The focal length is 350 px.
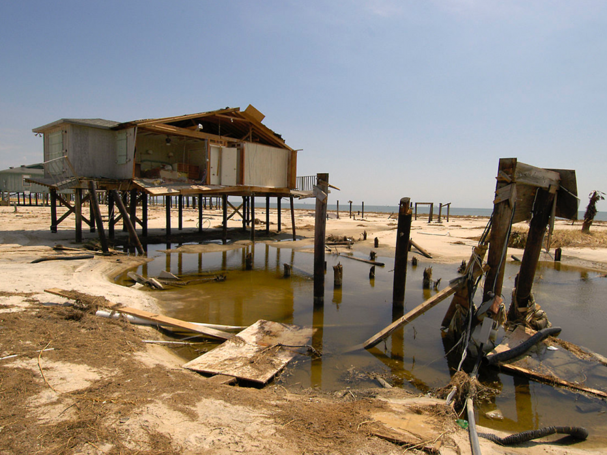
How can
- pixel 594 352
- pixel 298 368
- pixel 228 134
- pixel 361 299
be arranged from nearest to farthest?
pixel 298 368 → pixel 594 352 → pixel 361 299 → pixel 228 134

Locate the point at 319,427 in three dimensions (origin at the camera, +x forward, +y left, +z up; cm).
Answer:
(399, -18, -228)

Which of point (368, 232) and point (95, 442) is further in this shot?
point (368, 232)

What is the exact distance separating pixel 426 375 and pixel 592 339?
16.8ft

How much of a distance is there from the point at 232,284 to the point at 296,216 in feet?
139

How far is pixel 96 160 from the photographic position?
18.7 metres

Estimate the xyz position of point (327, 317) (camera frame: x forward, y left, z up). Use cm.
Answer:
(971, -66, -249)

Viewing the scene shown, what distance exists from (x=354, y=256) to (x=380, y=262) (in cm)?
238

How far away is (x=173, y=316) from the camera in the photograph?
9006 mm

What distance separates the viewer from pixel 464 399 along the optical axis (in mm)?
5124

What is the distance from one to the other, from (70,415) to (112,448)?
83 cm

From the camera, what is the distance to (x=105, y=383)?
15.2 feet

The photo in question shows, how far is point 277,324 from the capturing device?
8571 millimetres

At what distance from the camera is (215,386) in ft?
16.2

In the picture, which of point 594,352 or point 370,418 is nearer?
point 370,418

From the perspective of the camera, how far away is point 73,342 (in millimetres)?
5933

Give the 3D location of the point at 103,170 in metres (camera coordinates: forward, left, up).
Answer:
(18.94, 10.79, 3.09)

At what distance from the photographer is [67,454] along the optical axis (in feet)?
10.5

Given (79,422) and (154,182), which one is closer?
(79,422)

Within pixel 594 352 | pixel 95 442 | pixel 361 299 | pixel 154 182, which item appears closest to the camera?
pixel 95 442

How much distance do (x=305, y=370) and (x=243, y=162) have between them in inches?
623

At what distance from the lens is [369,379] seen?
6.29 meters

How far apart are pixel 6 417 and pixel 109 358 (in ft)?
6.26
